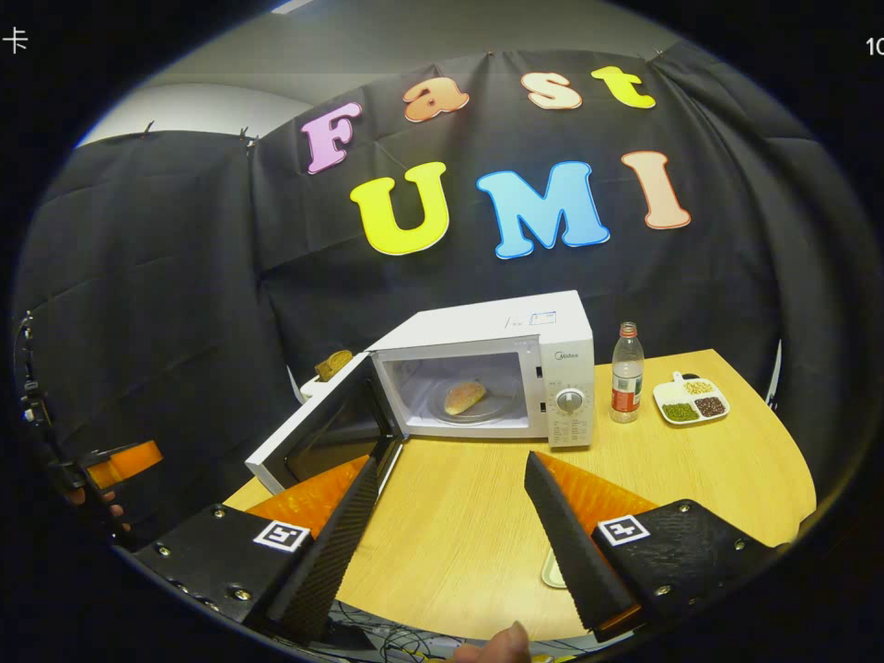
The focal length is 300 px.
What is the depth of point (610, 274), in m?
0.657
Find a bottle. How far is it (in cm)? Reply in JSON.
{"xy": [625, 374], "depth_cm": 44.3}
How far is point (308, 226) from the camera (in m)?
0.842
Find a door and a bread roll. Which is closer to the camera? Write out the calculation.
Door: pixel (318, 431), depth: about 35.3 cm
Bread roll: pixel (465, 397), depth: about 62.6 cm
Comparison: 35.3 < 62.6
Answer: door
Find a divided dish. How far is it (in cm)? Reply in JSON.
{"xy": [691, 402], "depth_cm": 42.2}
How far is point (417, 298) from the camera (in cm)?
82.7
